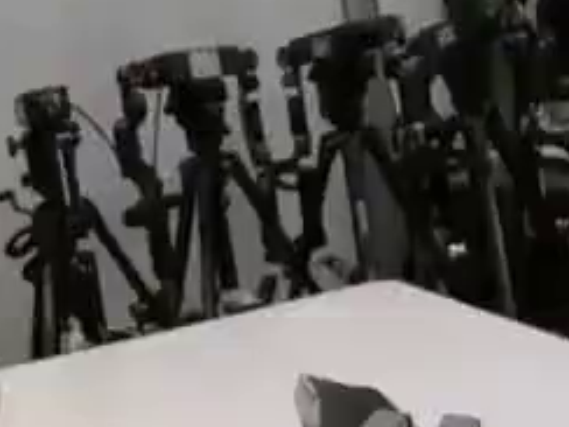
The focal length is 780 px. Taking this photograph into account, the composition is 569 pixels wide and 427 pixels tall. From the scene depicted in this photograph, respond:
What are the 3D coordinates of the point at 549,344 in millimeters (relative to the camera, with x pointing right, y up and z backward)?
(175, -89, -562)

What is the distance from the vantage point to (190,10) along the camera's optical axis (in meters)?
1.76

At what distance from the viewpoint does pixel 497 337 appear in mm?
588

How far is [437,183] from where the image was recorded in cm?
146.8

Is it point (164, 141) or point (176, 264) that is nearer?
point (176, 264)

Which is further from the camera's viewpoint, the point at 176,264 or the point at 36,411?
the point at 176,264

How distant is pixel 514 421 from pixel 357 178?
94.7 cm

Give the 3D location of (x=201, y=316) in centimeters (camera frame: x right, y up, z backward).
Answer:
(-13.9, -16.9, -127.0)

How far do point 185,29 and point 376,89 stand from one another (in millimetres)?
538

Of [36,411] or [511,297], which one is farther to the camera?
[511,297]

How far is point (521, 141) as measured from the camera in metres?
1.40

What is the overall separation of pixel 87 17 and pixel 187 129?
522 mm

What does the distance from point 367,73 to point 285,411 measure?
977 millimetres

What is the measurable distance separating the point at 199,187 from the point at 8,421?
750mm

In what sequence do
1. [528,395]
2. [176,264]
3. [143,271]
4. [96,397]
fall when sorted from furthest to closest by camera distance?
[143,271], [176,264], [96,397], [528,395]

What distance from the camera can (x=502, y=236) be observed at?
57.04 inches

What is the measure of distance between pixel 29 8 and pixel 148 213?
66.6 centimetres

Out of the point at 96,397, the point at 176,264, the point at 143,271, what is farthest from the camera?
the point at 143,271

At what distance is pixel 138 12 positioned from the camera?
170.7 centimetres

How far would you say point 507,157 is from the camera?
1.42 m

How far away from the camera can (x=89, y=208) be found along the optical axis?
1.12m

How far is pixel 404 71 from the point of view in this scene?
1307mm

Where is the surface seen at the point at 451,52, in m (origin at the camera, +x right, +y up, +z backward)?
(0.292, 0.291, -1.495)
